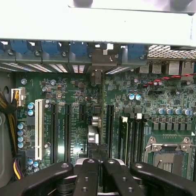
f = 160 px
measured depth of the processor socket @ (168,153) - 257 mm
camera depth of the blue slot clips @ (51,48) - 113 mm
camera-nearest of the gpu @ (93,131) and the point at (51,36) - the point at (51,36)
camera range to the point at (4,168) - 204 mm
